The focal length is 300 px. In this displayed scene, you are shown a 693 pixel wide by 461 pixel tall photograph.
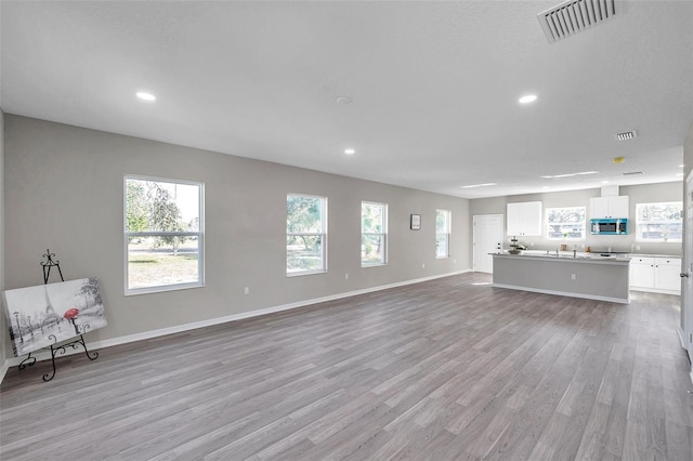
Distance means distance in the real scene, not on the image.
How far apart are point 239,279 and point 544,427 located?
4361 millimetres

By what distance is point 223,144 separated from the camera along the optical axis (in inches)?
174

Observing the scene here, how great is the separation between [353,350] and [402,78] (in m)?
3.02

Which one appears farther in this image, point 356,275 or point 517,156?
point 356,275

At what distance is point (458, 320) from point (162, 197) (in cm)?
495

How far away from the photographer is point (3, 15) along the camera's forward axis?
1.77 m

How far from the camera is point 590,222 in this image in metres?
8.23

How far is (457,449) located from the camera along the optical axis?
2.02 meters

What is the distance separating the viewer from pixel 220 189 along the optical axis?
487 centimetres

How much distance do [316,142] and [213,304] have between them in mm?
2982

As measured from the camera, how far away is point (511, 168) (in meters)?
5.78

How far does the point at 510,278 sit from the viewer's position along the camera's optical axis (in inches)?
306

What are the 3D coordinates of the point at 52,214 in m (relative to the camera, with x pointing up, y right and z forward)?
(0.18, -3.44, 3.53)

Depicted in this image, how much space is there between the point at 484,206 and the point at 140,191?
10.1 meters

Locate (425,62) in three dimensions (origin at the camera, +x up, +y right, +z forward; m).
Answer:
(1.24, 0.58, 2.21)

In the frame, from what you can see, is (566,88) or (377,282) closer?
(566,88)

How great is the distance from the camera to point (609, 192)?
314 inches

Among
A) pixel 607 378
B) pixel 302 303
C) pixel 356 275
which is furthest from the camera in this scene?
pixel 356 275

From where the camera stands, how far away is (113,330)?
12.7 ft

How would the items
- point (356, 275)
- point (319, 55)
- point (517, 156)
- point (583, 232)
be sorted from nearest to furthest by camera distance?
point (319, 55) < point (517, 156) < point (356, 275) < point (583, 232)

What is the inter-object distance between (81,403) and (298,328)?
8.14 ft

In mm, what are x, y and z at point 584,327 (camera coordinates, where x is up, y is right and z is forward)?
(-1488, 3650, 4625)

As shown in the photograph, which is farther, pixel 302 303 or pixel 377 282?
pixel 377 282
